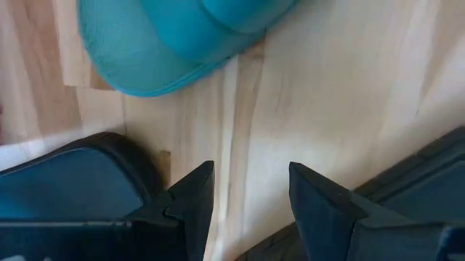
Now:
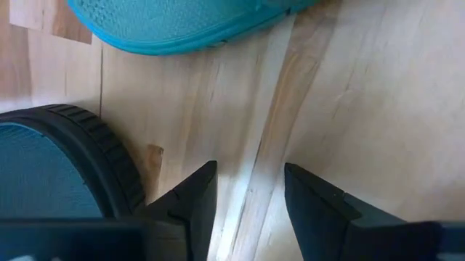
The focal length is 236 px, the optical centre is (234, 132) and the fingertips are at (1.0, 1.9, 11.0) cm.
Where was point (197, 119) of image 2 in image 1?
[189, 130]
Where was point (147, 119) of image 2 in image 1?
[158, 134]
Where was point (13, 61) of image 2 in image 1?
[68, 108]
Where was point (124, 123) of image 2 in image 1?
[143, 139]
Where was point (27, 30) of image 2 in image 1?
[75, 88]
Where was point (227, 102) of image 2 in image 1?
[206, 116]
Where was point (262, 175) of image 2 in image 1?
[238, 157]
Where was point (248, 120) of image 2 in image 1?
[221, 126]
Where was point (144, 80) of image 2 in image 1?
[152, 110]
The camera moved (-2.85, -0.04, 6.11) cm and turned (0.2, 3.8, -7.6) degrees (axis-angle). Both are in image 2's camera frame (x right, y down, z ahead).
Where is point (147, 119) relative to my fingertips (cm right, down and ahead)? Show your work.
Same point in image 1: (158, 134)
Lens distortion: small
With the camera's turn undone = (158, 134) rotated by (-0.2, -3.8, 7.6) degrees = (141, 124)
Shift in x = 141 − 147 = -6 px, too small to triangulate
Depth ≈ 11.8 cm
Right of the camera = (x − centre x) × depth ÷ focal length = (147 − 234) × 11.8 ÷ 236 = -4.4 cm
Down from the camera = (y − centre y) × depth ÷ focal length = (119 − 132) × 11.8 ÷ 236 = -0.7 cm
Offset = (right, down, depth) − fingertips = (-4.4, -0.7, 11.8) − (1.0, 1.9, 11.0) = (-5.4, -2.6, 0.8) cm
Is that point where the fingertips would close? no
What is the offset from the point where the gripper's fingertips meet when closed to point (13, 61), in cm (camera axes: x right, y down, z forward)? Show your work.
Same point in image 1: (68, 108)
Lens distortion: small
With the camera's turn undone = (68, 108) rotated by (-0.2, -3.8, 7.6) degrees = (48, 84)
Shift in x = 48 − 13 = 35 px
Pixels from centre = 48 − 234 = -186 px
Depth = (focal length × move right − pixels from centre × move ahead) ÷ shift = (236 × (-2.85) − (-186) × 6.11) ÷ 35 = (-672.6 − (-1136.46)) ÷ 35 = 463.86 ÷ 35 = 13.3 cm
Right of the camera = (x − centre x) × depth ÷ focal length = (13 − 234) × 13.3 ÷ 236 = -12.5 cm
Down from the camera = (y − centre y) × depth ÷ focal length = (61 − 132) × 13.3 ÷ 236 = -4.0 cm
Offset = (right, down, depth) − fingertips = (-12.5, -4.0, 13.3) − (1.0, 1.9, 11.0) = (-13.5, -5.9, 2.3) cm
Is that point where the fingertips would close? no
